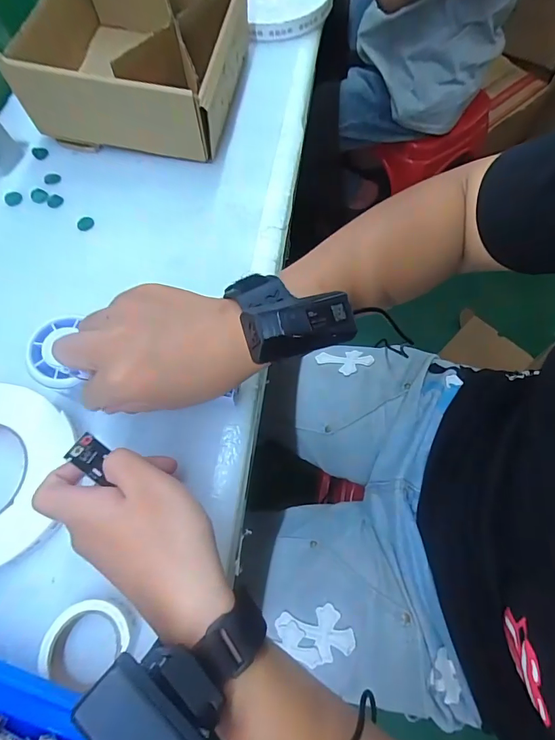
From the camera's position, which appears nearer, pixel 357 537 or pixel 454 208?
pixel 454 208

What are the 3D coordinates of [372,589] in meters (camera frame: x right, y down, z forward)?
(0.100, 0.228, 0.410)

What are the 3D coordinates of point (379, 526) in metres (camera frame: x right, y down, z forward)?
(0.118, 0.180, 0.452)

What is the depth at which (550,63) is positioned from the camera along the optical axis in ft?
3.986

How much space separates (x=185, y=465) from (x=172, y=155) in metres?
0.320

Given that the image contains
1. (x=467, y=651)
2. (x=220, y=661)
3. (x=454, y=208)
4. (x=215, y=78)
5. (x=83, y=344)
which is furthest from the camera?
(x=215, y=78)

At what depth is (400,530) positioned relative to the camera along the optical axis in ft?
1.345

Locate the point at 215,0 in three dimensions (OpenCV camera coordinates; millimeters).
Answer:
(-62, -381, 420)

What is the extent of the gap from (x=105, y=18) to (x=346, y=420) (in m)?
0.563

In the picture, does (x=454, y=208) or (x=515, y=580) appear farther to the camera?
(x=454, y=208)

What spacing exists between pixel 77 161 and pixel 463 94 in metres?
0.723

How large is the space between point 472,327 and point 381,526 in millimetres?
881

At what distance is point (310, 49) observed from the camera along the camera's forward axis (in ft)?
1.628

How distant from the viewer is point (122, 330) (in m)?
0.246

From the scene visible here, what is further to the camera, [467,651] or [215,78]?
[215,78]

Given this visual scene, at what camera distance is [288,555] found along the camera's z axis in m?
0.437

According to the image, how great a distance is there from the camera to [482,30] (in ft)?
2.221

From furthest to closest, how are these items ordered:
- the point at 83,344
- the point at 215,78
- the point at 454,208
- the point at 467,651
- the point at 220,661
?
the point at 215,78
the point at 467,651
the point at 454,208
the point at 83,344
the point at 220,661

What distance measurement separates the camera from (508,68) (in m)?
1.230

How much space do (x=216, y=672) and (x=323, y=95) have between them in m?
0.982

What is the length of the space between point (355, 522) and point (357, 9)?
94.8 cm

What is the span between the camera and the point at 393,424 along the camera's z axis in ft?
1.542

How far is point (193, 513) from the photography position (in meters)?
0.238
